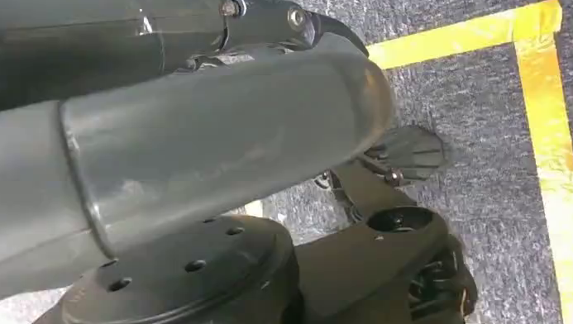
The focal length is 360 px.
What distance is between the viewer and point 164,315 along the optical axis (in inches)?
5.04

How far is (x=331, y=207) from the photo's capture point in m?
0.74

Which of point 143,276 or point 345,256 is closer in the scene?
point 143,276

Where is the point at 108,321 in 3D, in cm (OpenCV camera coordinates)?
(-6.7, 6.0, 13.1)

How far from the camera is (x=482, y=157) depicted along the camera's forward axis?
575 mm

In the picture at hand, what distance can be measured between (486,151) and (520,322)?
0.996 feet

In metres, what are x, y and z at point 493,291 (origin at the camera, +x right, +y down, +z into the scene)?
(0.355, 0.223, 0.623)

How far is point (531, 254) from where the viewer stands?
22.91 inches

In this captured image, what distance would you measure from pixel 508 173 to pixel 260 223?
0.52 m

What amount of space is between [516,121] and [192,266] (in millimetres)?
557

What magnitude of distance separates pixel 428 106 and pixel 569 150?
0.20m

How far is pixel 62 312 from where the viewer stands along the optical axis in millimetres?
147

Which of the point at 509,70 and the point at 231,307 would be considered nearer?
the point at 231,307

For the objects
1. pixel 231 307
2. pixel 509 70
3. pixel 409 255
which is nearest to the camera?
pixel 231 307

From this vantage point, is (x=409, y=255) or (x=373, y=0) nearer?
(x=409, y=255)

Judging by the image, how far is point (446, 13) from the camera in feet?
1.79

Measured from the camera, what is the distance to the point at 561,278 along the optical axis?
22.49 inches

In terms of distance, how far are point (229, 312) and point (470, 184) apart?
0.56 meters

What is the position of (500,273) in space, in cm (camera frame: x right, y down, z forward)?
(36.0, 18.9, 61.0)

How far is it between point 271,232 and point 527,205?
54.6 cm

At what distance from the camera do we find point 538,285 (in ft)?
1.93

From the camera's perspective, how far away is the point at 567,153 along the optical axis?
52.4cm

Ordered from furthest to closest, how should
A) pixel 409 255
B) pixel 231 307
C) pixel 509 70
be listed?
pixel 509 70, pixel 409 255, pixel 231 307
